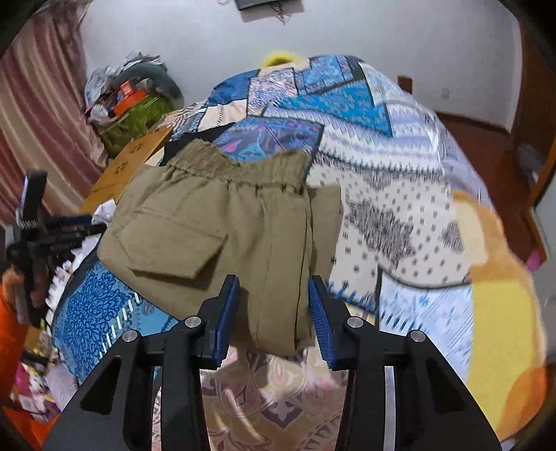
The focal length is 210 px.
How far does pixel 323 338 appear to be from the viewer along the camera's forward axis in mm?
78

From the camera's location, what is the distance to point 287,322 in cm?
11.6

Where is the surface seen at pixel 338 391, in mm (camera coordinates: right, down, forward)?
(42, 102, 102)

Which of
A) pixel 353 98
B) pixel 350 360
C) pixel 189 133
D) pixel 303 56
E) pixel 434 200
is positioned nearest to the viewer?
pixel 350 360

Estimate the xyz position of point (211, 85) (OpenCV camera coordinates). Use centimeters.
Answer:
(-47.5, -115.1, 138.3)

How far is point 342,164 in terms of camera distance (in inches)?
13.30

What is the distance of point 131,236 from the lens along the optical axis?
0.170 meters

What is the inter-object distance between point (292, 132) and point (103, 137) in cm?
192.2

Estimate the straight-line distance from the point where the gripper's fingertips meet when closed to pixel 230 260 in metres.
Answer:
0.041

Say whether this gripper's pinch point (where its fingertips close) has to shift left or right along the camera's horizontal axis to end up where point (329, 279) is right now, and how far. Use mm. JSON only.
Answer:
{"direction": "right", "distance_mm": 44}

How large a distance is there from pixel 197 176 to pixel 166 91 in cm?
174.2

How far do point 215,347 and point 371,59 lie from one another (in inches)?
67.08

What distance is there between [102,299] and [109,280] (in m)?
0.025

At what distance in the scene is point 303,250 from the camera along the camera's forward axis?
0.489 ft

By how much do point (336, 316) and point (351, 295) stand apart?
85 millimetres

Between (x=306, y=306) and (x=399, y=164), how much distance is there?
0.318m

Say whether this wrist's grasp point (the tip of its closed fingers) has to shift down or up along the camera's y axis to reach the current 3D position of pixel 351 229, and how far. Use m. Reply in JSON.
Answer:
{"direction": "up", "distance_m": 0.036}

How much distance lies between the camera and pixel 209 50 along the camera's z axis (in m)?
1.124

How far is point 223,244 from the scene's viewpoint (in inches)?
6.22

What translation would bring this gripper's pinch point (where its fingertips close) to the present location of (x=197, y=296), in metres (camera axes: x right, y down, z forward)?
(-0.053, 0.010, 0.011)

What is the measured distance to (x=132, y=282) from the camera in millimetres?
154

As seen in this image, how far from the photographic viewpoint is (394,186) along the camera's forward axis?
11.58 inches

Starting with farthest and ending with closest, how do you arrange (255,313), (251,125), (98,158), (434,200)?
1. (98,158)
2. (251,125)
3. (434,200)
4. (255,313)

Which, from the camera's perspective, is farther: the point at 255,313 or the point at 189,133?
the point at 189,133

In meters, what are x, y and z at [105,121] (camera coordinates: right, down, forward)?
(-1.335, -0.872, 1.180)

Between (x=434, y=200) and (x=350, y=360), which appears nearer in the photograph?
(x=350, y=360)

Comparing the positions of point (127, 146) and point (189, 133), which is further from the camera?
point (127, 146)
